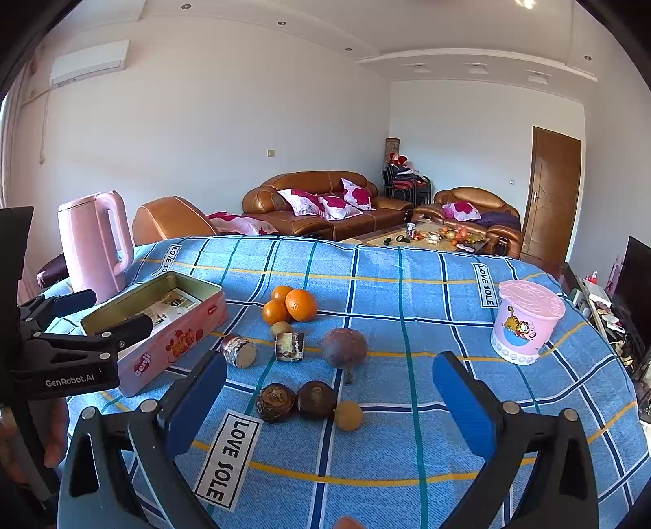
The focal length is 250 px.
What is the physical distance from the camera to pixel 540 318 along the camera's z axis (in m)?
0.21

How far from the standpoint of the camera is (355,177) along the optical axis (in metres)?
3.30

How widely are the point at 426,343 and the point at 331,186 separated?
2.96 meters

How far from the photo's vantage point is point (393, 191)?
376.2 cm

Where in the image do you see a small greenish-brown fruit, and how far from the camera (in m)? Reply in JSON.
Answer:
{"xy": [281, 328], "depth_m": 0.296}

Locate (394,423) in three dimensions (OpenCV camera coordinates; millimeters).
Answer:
(59, 129, 193)

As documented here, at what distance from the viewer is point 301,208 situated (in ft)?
7.42

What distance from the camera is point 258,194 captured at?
2393 mm

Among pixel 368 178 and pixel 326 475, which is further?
pixel 368 178

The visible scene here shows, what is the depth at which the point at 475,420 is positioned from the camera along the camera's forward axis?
2.55 inches

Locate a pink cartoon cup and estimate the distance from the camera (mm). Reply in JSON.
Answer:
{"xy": [527, 326], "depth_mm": 223}

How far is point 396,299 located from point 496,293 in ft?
0.60

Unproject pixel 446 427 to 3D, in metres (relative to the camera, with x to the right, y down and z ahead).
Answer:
(0.108, 0.133, 0.180)

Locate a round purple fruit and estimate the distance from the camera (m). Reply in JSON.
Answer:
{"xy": [344, 348], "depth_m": 0.242}

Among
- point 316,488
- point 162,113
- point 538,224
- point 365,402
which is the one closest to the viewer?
point 316,488

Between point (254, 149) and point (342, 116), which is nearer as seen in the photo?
point (254, 149)

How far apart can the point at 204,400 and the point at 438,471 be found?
18.3 centimetres

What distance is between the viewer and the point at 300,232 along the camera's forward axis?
2.02 metres

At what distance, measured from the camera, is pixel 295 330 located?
326mm

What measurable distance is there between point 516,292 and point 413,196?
145.20 inches
